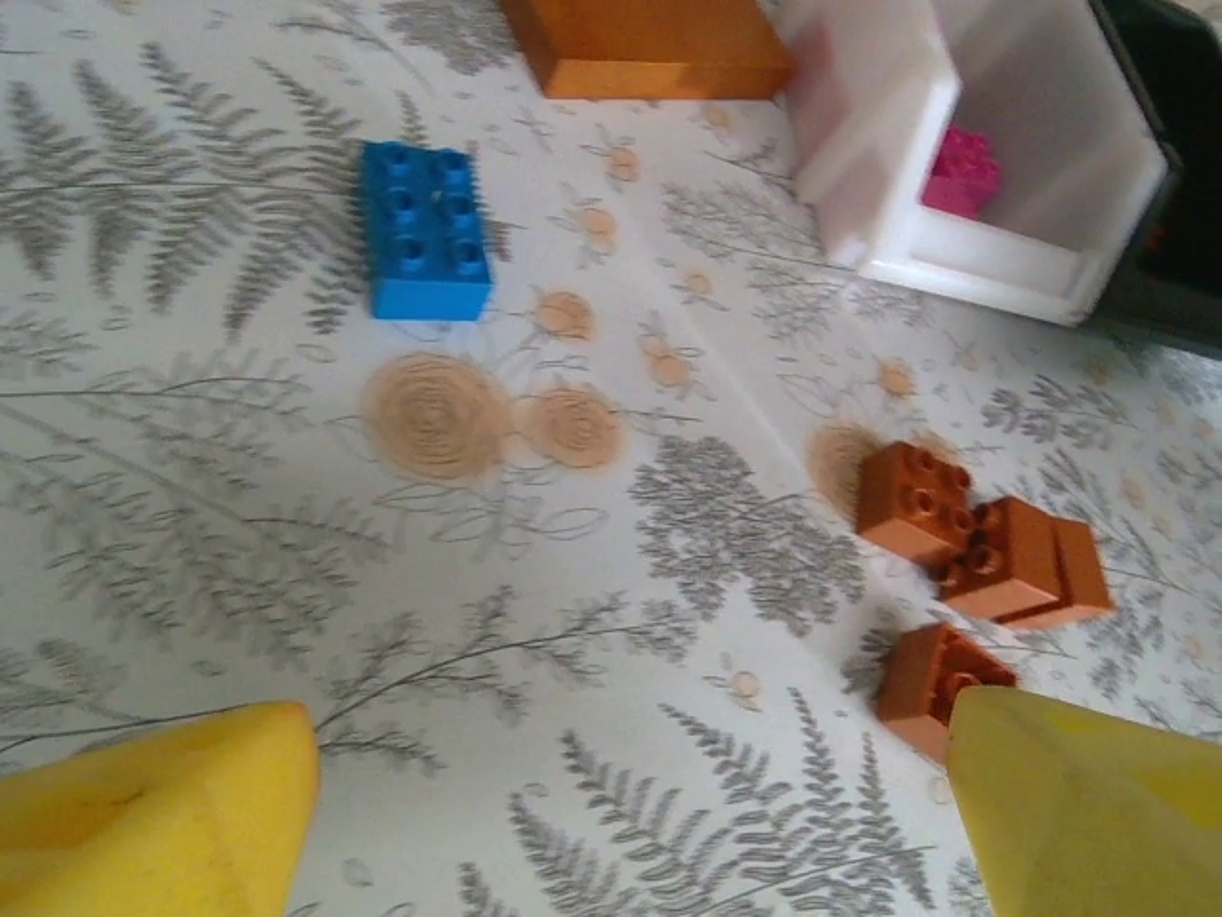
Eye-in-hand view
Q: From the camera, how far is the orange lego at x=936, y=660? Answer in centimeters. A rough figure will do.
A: Around 22 centimeters
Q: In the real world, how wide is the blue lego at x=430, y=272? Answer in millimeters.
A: Around 32 millimeters
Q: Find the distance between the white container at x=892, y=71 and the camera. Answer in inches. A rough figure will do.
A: Around 10 inches
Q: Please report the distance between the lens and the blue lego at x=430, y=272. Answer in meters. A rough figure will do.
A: Around 0.20 meters
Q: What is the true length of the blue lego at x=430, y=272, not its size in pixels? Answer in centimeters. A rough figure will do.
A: Around 5 centimeters
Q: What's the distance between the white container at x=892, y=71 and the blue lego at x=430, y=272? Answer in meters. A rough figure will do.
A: Around 0.19 meters
